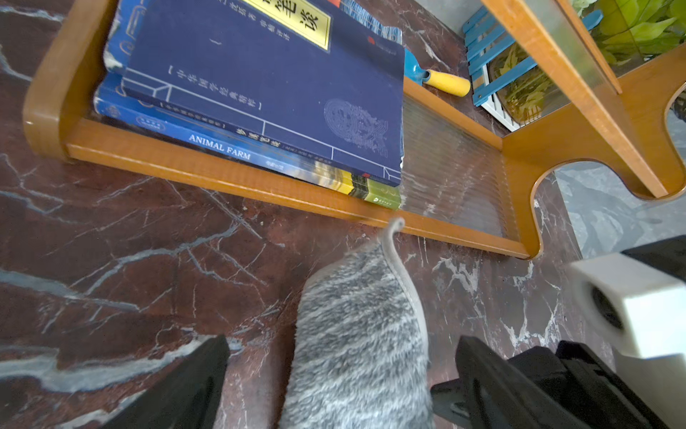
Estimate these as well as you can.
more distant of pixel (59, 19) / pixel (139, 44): Pixel (59, 19)
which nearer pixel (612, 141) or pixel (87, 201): Pixel (87, 201)
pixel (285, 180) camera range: 17.1 centimeters
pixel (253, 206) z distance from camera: 17.9 centimeters
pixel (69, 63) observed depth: 10.9 centimeters
